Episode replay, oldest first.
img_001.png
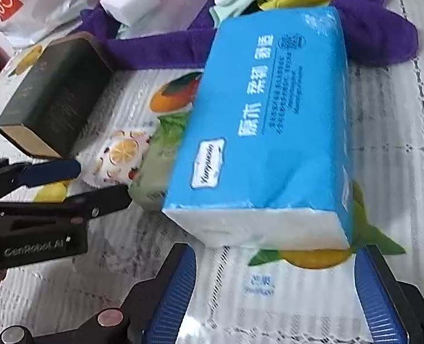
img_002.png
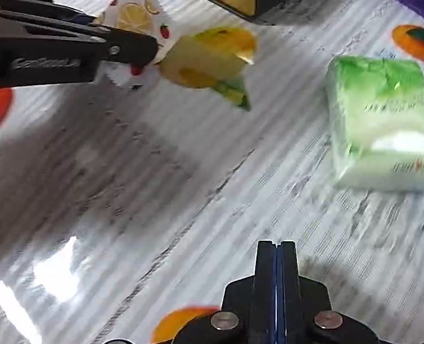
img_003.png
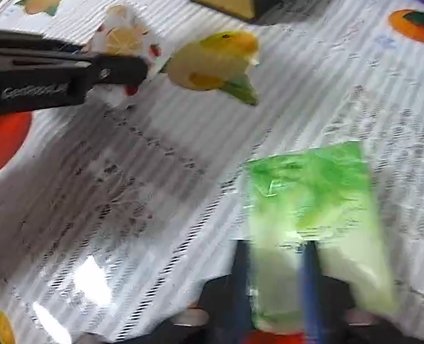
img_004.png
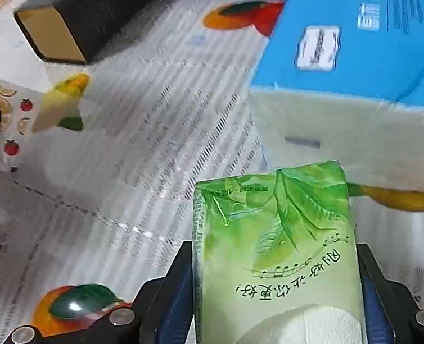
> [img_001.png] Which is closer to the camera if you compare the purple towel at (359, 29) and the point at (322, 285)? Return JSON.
{"answer": "point at (322, 285)"}
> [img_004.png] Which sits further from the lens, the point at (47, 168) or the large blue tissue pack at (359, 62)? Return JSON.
{"answer": "point at (47, 168)"}
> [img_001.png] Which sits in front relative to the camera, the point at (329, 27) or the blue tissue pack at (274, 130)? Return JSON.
{"answer": "blue tissue pack at (274, 130)"}
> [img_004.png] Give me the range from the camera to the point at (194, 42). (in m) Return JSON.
{"answer_m": 0.245}
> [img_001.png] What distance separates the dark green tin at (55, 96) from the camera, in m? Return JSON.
{"answer_m": 0.299}
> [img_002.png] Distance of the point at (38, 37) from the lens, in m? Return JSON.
{"answer_m": 0.107}
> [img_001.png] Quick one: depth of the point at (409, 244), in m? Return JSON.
{"answer_m": 0.164}
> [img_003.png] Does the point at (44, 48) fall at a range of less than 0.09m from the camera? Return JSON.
{"answer": false}
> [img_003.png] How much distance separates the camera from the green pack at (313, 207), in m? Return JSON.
{"answer_m": 0.132}
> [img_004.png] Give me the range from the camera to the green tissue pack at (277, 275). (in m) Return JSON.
{"answer_m": 0.097}
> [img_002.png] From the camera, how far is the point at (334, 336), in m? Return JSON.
{"answer_m": 0.069}
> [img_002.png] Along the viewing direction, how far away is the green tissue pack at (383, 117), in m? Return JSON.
{"answer_m": 0.150}
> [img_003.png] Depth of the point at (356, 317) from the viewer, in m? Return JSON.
{"answer_m": 0.077}
